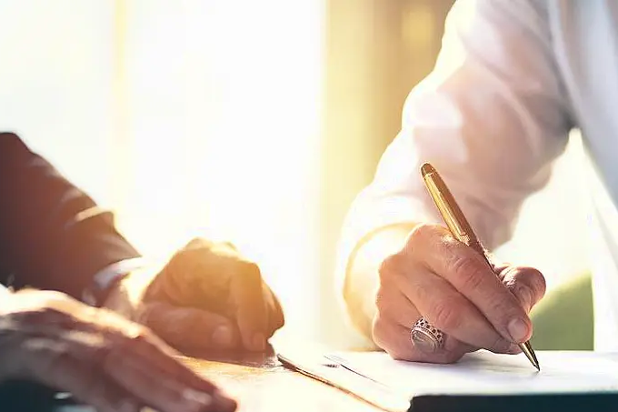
(1) I'd like the distance from the camera to the pen located at (461, 229). Reply in plain English.
Solution: 0.966m from the camera.
(2) I'd like the distance from the camera to the white paper document located at (524, 375). Reply in plain English.
Solution: 0.845m from the camera.
(3) I'd like the distance from the camera to the document folder located at (573, 390). Reply in plain English.
Solution: 0.737m from the camera.
